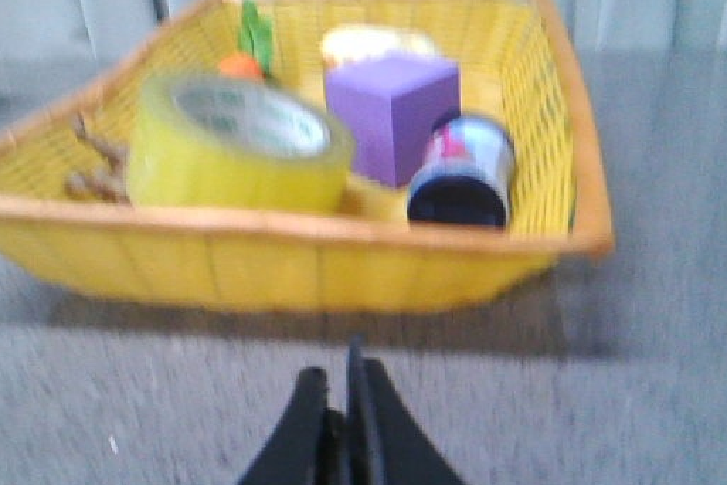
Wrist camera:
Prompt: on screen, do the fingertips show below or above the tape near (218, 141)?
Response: below

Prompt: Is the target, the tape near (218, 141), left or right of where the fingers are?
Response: left

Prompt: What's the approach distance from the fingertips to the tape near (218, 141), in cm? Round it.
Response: 21 cm

